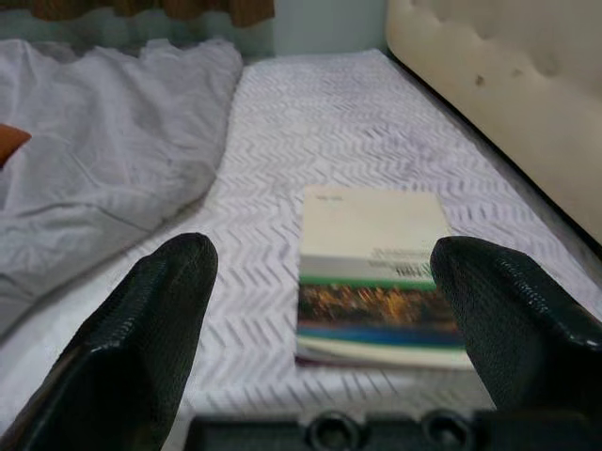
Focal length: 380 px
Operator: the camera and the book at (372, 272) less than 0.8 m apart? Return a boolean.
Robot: true
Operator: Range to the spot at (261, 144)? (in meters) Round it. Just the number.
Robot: 0.70
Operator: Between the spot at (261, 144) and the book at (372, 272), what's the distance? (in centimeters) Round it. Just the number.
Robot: 35
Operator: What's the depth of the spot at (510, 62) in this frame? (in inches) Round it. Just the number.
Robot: 23
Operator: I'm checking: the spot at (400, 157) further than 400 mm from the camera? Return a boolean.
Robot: true
